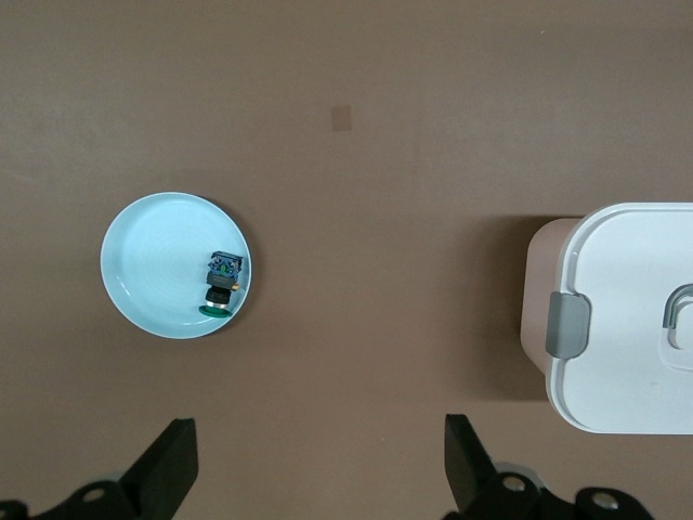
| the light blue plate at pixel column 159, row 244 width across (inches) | 7.2 |
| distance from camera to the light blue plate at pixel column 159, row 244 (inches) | 20.8 |
